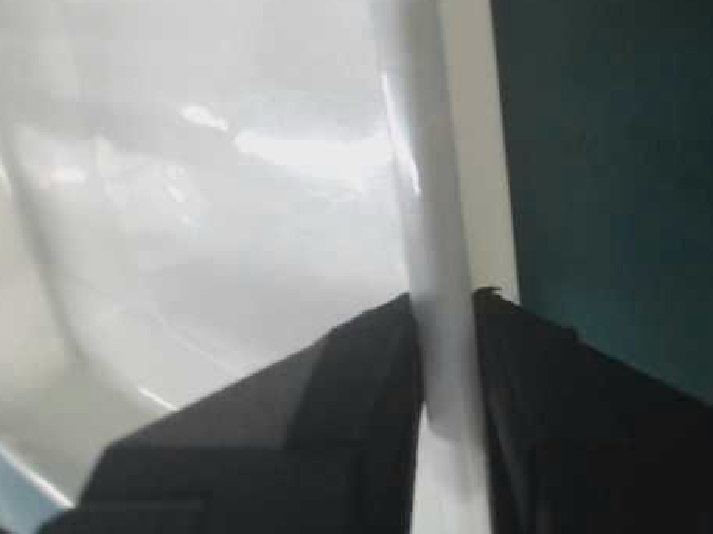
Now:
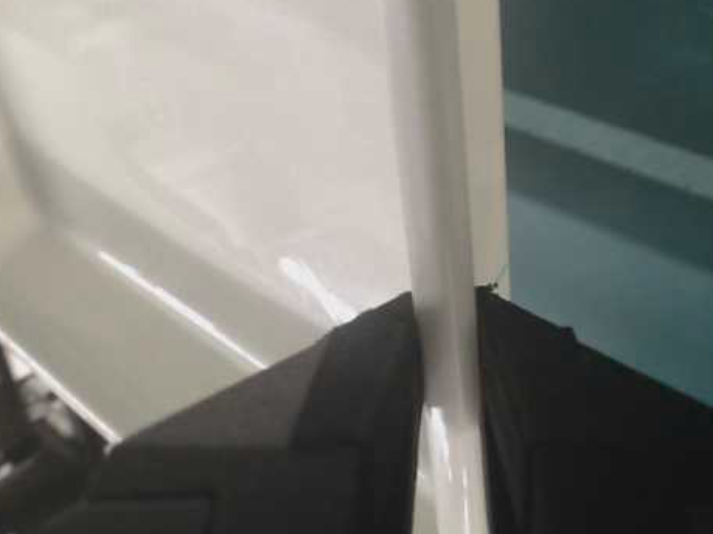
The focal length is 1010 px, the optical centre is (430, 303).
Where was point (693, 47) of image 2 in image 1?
hidden
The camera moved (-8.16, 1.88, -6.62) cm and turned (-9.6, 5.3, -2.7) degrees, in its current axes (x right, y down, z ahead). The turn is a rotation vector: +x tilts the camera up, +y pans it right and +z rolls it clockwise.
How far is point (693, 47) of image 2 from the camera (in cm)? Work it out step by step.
Match in image 1: hidden, so can't triangulate
Estimated depth ≈ 25.8 cm
